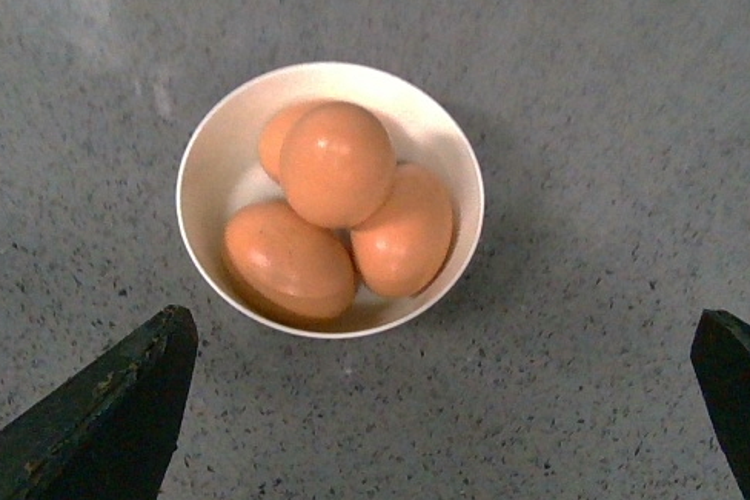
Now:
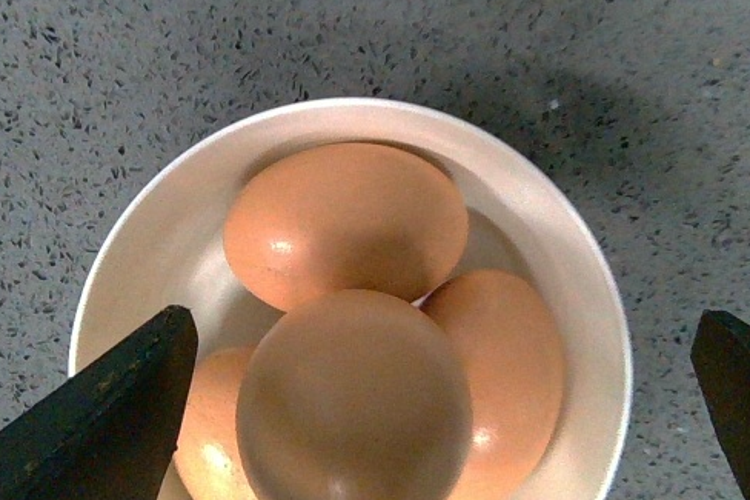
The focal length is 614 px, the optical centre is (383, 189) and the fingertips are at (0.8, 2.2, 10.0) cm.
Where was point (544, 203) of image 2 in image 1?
[438, 123]
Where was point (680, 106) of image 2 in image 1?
[510, 118]
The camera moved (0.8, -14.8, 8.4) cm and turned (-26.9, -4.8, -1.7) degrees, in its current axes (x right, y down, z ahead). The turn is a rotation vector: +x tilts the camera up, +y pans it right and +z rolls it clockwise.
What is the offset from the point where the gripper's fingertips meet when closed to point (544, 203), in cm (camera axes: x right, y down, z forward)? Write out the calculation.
Match in image 1: (438, 123)
Lens distortion: small
Corrected for the turn = (438, 123) rotated by (26.9, 4.8, 1.7) degrees = (514, -211)
Disparity in y = -211 - 203 = -414 px
Pixels from centre = -211 - 189 = -400 px
Depth = (focal length · move down - pixels from centre · move ahead) / disparity = (614 · (-14.8) - (-400) · 8.4) / (-414) = (-9087.2 - (-3360)) / (-414) = -5727.2 / (-414) = 13.8 cm
Right of the camera = (x - centre x) · depth / focal length = (544 - 383) · 13.8 / 614 = 3.6 cm
Down from the camera = (y - centre y) · depth / focal length = (203 - 189) · 13.8 / 614 = 0.3 cm
Offset = (right, down, depth) - fingertips = (3.6, 0.3, 13.8) - (0.8, 2.2, 10.0) = (2.8, -1.9, 3.8) cm
Is that point where the fingertips would close? no
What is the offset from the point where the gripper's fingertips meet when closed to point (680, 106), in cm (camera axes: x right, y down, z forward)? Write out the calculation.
Match in image 1: (510, 118)
Lens distortion: small
Corrected for the turn = (510, 118) rotated by (26.9, 4.8, 1.7) degrees = (603, -218)
Disparity in y = -218 - 106 = -324 px
Pixels from centre = -218 - 189 = -407 px
Depth = (focal length · move down - pixels from centre · move ahead) / disparity = (614 · (-14.8) - (-407) · 8.4) / (-324) = (-9087.2 - (-3418.8)) / (-324) = -5668.4 / (-324) = 17.5 cm
Right of the camera = (x - centre x) · depth / focal length = (680 - 383) · 17.5 / 614 = 8.5 cm
Down from the camera = (y - centre y) · depth / focal length = (106 - 189) · 17.5 / 614 = -2.4 cm
Offset = (right, down, depth) - fingertips = (8.5, -2.4, 17.5) - (0.8, 2.2, 10.0) = (7.7, -4.6, 7.5) cm
Is that point where the fingertips would close? no
